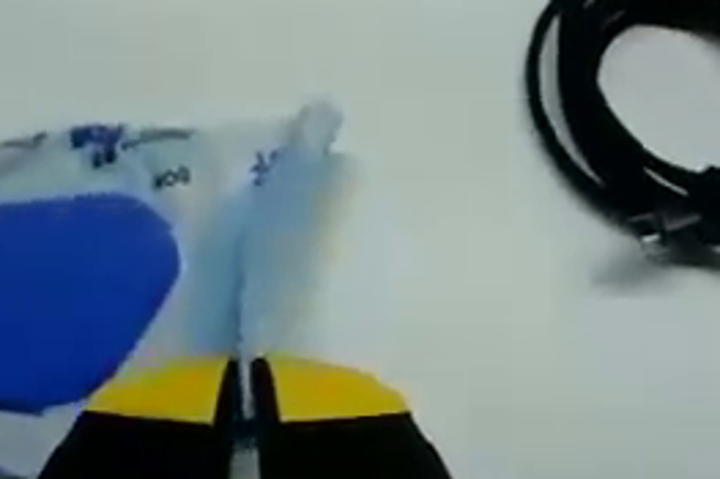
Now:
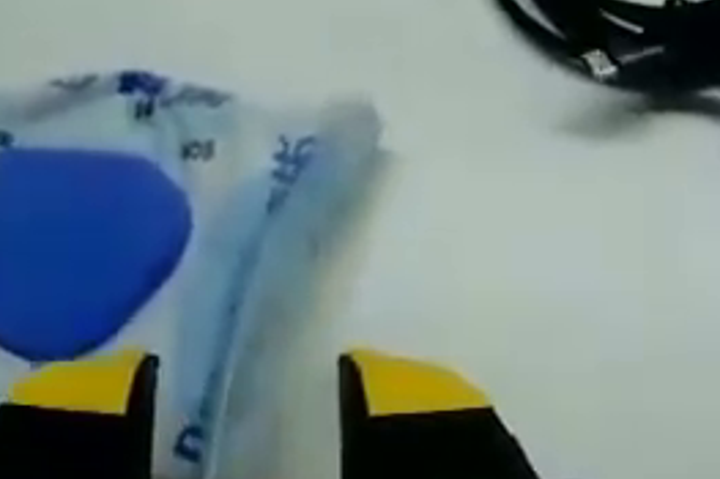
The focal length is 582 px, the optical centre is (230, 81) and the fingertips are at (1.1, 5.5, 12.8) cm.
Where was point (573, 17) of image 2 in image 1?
[615, 169]
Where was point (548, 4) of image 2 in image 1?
[591, 150]
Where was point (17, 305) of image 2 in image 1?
out of view
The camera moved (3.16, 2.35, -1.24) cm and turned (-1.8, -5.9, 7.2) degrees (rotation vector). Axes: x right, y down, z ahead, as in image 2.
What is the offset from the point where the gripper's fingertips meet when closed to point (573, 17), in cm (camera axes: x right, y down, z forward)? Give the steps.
Match in image 1: (615, 169)
Lens distortion: too large to triangulate
Depth by eye ≈ 13.9 cm
Right of the camera ≈ 9.4 cm
Down from the camera ≈ -1.7 cm
Offset = (right, down, depth) - fingertips = (9.4, -1.7, 13.9) - (1.1, 5.5, 12.8) = (8.3, -7.2, 1.1) cm
Would the fingertips close on that exact spot? no
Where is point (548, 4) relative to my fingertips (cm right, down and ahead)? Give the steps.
Match in image 1: (591, 150)
Lens distortion: too large to triangulate
Depth by eye ≈ 14.9 cm
Right of the camera ≈ 9.2 cm
Down from the camera ≈ -2.2 cm
Offset = (right, down, depth) - fingertips = (9.2, -2.2, 14.9) - (1.1, 5.5, 12.8) = (8.1, -7.7, 2.1) cm
Would the fingertips close on that exact spot? no
